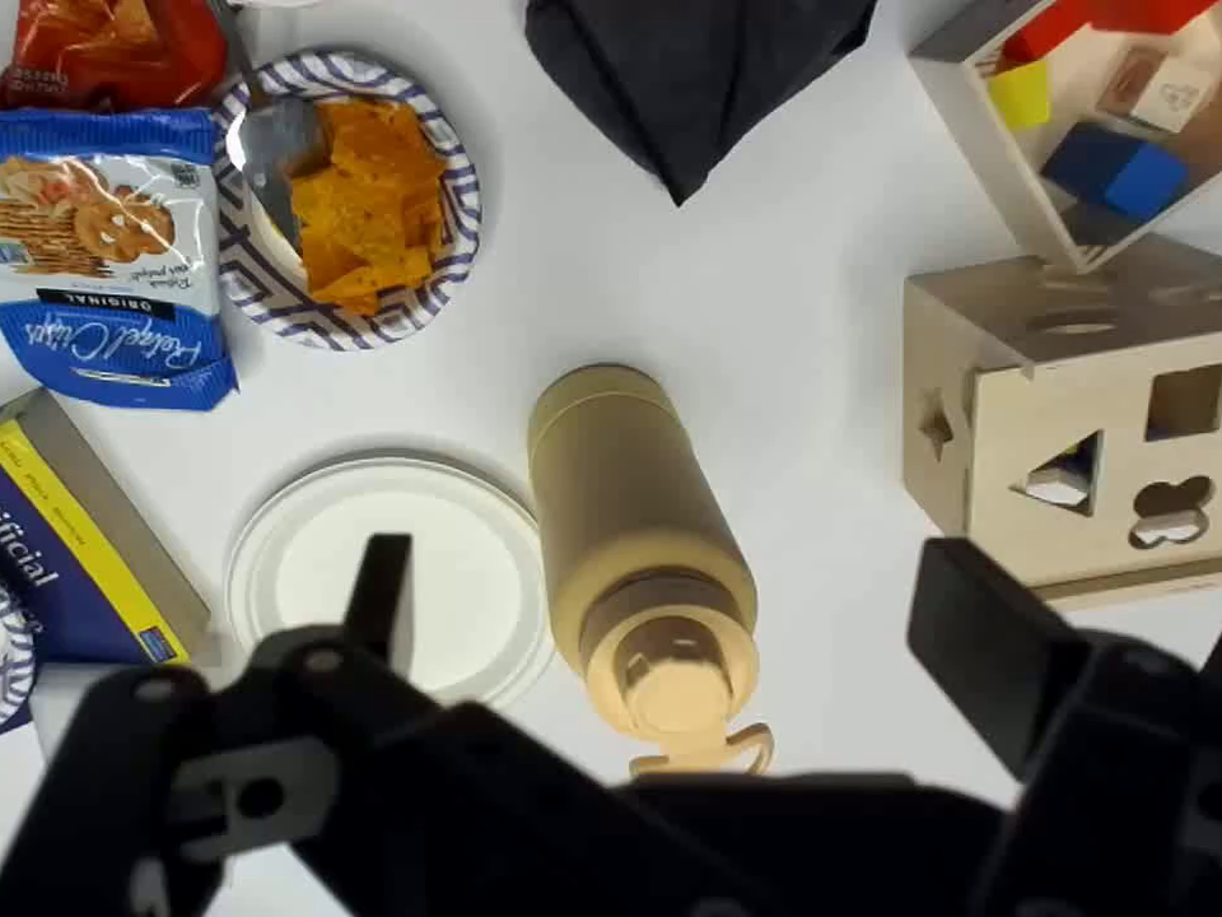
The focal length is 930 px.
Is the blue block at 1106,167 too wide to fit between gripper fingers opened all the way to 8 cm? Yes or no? No.
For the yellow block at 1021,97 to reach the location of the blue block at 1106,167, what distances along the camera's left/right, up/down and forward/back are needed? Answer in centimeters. 4.3 cm to the right, 3.5 cm down, 0.1 cm forward.
